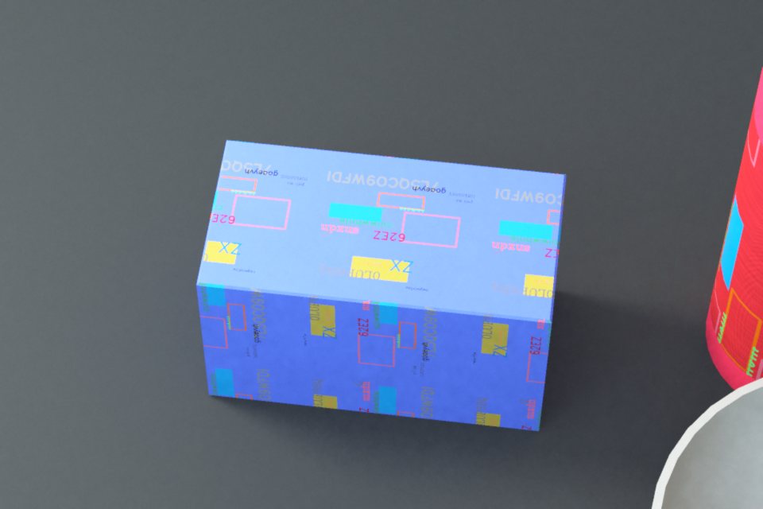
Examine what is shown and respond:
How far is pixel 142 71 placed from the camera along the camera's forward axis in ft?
2.98

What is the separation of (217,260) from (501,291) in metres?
0.10

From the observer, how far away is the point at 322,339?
781mm

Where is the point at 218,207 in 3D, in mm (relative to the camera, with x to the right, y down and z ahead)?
(-57, -16, 780)

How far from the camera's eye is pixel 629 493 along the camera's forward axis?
799 mm

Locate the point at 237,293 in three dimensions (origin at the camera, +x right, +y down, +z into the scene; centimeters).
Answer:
(-4.9, 1.3, 76.4)

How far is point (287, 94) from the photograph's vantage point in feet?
2.96

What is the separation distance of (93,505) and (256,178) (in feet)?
0.42

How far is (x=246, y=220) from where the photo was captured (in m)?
0.78

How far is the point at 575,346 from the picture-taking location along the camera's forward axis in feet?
2.74

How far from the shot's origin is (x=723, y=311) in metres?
0.80

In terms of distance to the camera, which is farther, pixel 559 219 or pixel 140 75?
pixel 140 75

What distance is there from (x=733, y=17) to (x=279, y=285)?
26.7 cm

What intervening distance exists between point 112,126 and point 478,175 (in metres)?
0.18

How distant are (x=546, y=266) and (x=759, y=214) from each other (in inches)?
2.93

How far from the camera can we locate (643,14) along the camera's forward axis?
3.042ft

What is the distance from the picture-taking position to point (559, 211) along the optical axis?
780mm

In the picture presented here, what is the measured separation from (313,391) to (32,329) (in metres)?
0.11

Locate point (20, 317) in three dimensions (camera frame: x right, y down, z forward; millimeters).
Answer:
(-135, 24, 841)

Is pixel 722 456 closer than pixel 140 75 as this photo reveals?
Yes
